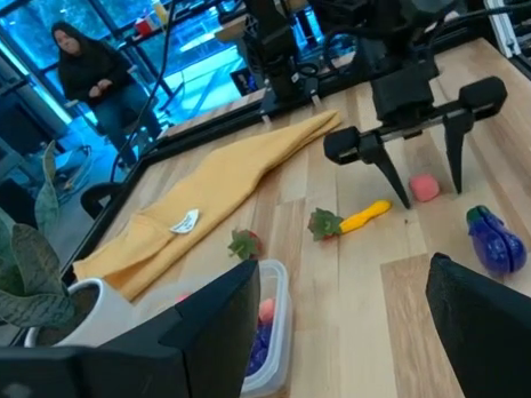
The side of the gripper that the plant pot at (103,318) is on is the left.
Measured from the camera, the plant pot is 37.6 cm away.
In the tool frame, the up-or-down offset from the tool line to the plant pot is 17.7 cm down.
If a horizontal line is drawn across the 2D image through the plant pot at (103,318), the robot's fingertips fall above it.
